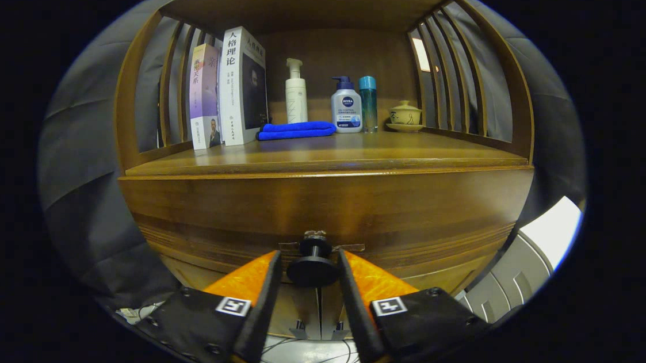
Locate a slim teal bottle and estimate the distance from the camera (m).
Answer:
(368, 104), 0.350 m

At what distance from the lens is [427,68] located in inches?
13.12

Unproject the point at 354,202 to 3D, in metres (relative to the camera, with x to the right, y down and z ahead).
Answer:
(0.024, 0.018, 0.142)

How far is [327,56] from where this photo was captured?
0.385m

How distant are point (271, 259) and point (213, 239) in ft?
0.280

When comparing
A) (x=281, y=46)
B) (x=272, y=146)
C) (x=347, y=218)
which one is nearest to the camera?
(x=347, y=218)

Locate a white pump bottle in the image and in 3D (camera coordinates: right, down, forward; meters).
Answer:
(295,94), at (-0.052, -0.198, 0.333)

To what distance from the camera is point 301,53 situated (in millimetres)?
382

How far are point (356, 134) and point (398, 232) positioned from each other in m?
0.232

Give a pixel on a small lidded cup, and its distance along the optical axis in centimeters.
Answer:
(405, 115), 35.4 centimeters

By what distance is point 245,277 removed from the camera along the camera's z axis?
95mm

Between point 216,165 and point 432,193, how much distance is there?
185 millimetres

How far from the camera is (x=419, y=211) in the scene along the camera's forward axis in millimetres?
144

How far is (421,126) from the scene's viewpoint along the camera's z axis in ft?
1.200

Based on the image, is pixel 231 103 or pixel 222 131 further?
pixel 222 131

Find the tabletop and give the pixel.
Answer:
[343,151]

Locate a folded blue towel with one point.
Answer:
(296,130)

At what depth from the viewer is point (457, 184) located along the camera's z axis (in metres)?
0.134

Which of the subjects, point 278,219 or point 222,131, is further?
point 222,131

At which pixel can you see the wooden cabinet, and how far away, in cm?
(320, 206), 14.4 cm

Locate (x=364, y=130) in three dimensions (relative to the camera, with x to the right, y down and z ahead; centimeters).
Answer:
(8.8, -12.3, 37.8)

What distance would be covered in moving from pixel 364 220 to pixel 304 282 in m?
0.074

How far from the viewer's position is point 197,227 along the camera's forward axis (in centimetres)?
15.8
